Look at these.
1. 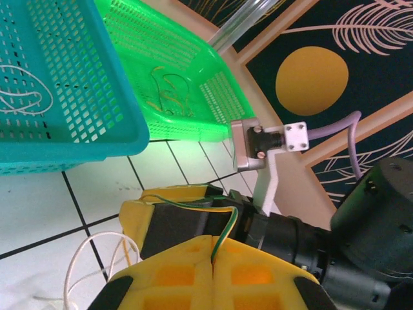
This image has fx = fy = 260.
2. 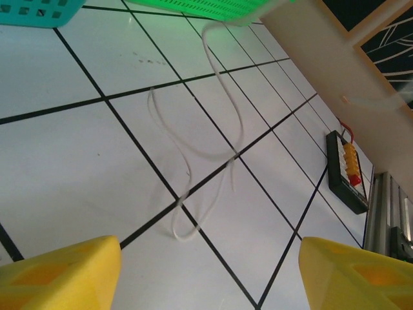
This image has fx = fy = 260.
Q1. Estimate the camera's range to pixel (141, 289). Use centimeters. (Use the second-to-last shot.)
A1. Roughly 5.9 centimeters from the viewpoint.

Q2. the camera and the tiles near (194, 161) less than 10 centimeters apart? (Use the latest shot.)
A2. No

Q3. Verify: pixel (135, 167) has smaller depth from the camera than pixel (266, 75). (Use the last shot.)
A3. Yes

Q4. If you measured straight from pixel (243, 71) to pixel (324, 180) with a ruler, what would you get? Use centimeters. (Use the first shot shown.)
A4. Close to 38.5 centimeters.

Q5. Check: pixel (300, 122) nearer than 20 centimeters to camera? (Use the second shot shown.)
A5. No

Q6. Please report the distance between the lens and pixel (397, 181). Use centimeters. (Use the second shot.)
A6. Roughly 59.9 centimeters.

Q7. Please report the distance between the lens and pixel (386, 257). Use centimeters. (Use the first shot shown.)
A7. It's 15.1 centimeters away.

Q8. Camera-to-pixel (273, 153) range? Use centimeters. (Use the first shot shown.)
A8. Somewhere near 18.8 centimeters.

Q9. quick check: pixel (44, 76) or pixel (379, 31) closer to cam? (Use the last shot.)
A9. Closer: pixel (44, 76)

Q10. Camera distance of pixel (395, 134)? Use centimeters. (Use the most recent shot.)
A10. Close to 57.0 centimeters.

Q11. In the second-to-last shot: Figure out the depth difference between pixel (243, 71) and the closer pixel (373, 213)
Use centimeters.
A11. It's 60.5 centimeters deeper.

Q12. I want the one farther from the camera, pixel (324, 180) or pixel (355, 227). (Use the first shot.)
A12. I'd go with pixel (324, 180).

